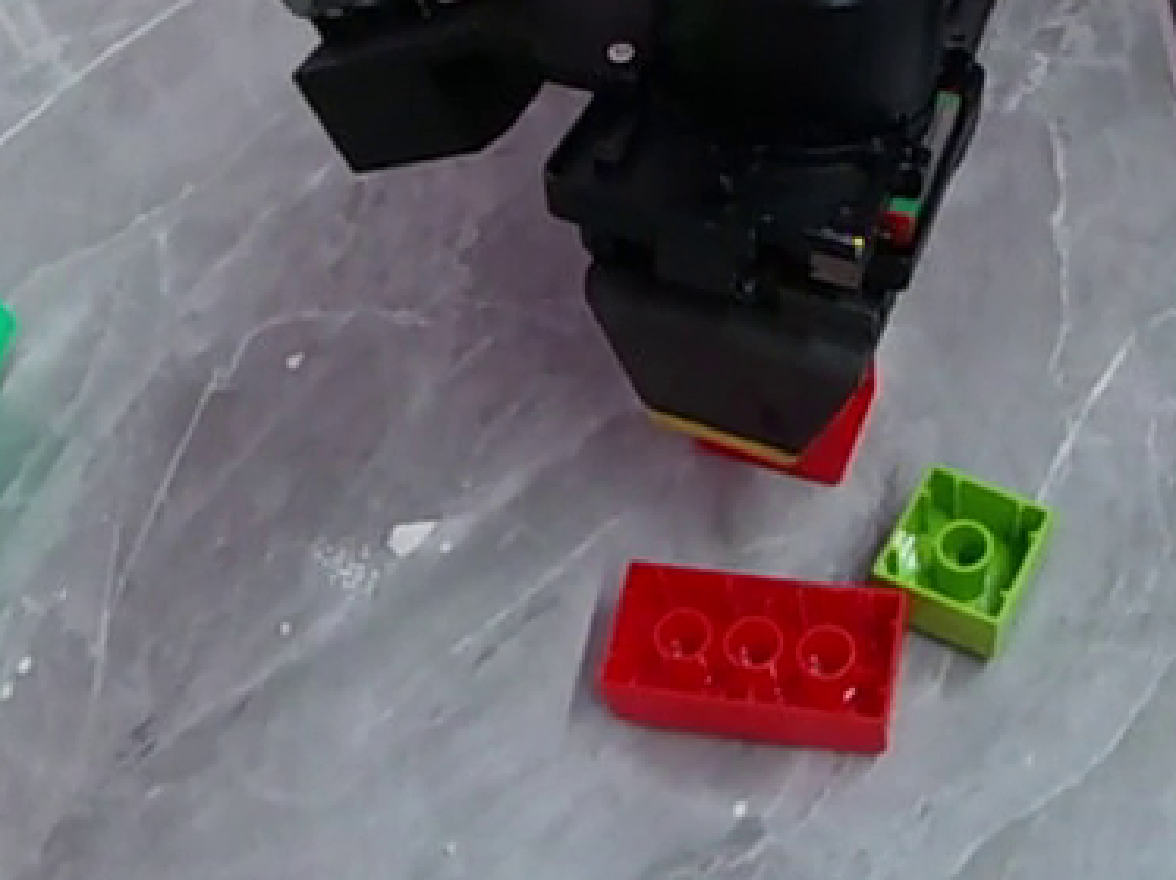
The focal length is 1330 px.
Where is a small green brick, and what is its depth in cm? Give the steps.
Location: (963, 554)
Edge pixels: (929, 632), (990, 487)
Span in pixels = sqrt((990 - 929)^2 + (632 - 487)^2) = 157 px
Physical span ≈ 3.6 cm
Distance = focal length * physical span / span in pixels = 1330 * 3.6 / 157 = 30.5 cm
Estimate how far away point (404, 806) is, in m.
0.295
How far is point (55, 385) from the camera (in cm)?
39.7
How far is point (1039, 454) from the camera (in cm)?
31.9
